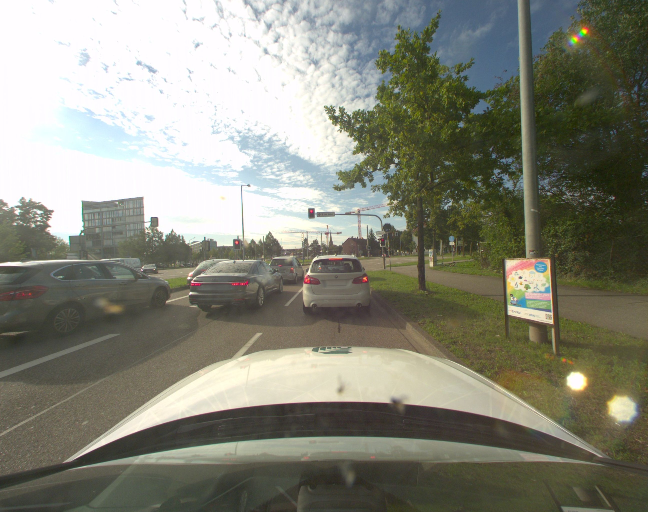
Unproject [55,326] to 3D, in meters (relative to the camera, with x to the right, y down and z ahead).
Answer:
(-5.32, 1.38, 4.73)

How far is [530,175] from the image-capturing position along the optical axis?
11.5 ft

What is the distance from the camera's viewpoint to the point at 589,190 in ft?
25.1

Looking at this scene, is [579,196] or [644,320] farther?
[579,196]

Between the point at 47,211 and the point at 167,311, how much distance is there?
7054 cm

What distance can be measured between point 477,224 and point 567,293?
5.00 m

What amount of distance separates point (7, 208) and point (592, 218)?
85765 mm

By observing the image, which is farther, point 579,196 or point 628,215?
point 579,196

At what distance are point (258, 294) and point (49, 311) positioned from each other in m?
4.15

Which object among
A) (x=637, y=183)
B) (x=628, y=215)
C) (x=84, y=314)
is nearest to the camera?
(x=84, y=314)

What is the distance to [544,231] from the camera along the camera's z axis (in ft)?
30.1

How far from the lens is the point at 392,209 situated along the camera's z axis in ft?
31.6

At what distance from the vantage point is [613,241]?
7053 mm

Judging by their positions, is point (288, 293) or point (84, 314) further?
point (288, 293)

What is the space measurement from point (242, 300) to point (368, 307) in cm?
331

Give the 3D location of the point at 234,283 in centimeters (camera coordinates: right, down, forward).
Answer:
(-253, 75, 649)

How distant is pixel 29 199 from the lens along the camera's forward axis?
48.9m

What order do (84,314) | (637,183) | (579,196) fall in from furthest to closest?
(579,196) → (637,183) → (84,314)

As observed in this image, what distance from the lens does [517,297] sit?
3567 millimetres

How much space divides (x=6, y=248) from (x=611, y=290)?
47.2 meters

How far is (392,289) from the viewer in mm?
9135

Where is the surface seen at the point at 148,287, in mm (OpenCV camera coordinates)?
(-5362, 974, 7213)

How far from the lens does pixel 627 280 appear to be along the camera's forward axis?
671cm
